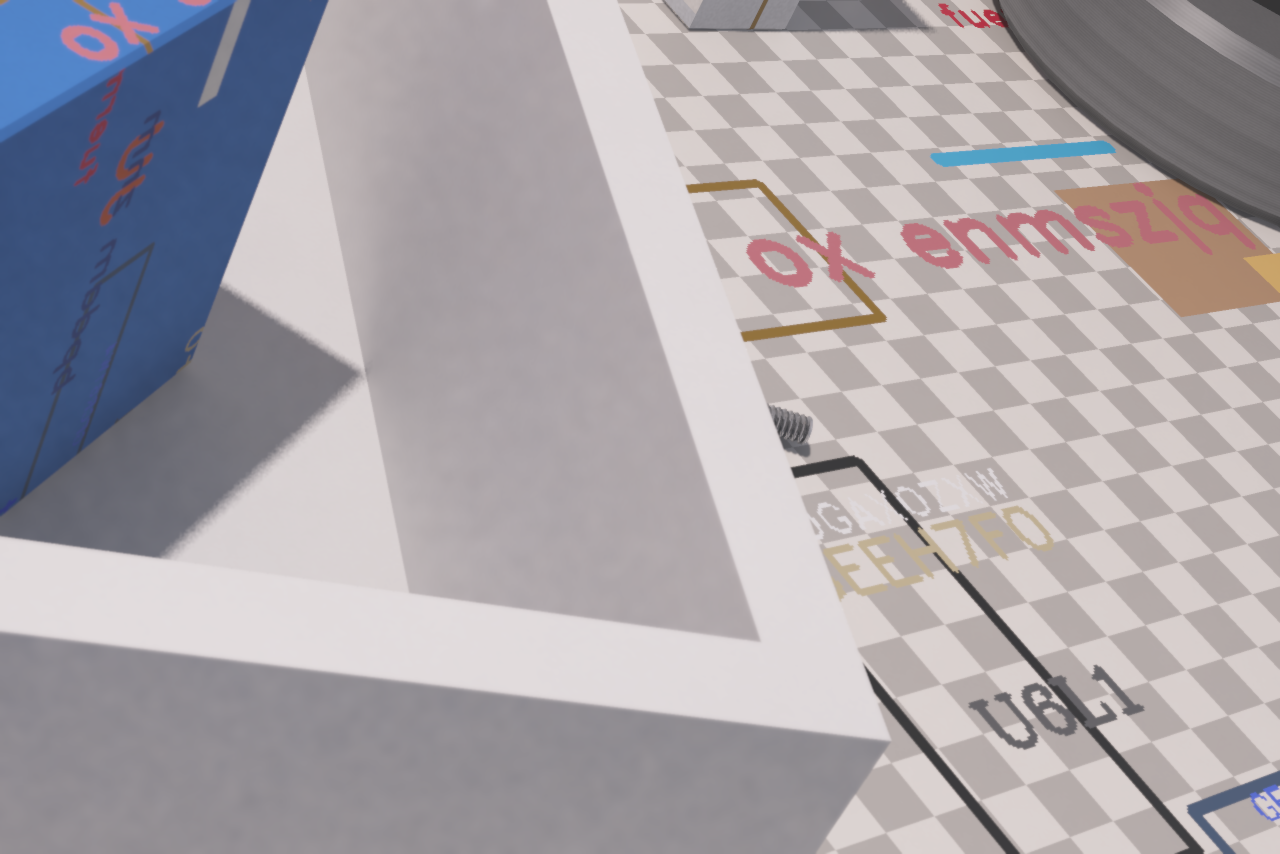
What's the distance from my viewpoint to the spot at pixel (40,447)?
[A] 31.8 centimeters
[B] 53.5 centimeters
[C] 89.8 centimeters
A
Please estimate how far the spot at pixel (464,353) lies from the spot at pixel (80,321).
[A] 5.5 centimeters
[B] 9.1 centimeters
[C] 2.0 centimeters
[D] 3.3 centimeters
A
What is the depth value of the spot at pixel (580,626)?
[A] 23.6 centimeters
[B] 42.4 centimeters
A
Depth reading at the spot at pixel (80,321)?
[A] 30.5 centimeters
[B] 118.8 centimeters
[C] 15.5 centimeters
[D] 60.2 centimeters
A
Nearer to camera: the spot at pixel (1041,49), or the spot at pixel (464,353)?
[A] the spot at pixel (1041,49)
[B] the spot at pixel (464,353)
B
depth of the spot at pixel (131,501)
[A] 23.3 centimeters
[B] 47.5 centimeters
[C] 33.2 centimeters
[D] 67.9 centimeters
C
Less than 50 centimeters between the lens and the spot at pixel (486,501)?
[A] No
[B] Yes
B
